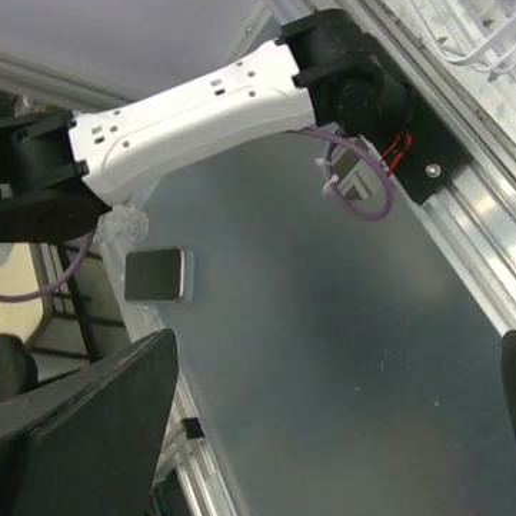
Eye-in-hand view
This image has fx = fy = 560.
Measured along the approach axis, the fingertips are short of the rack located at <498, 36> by 29.7 centimeters.
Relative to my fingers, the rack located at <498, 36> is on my right.
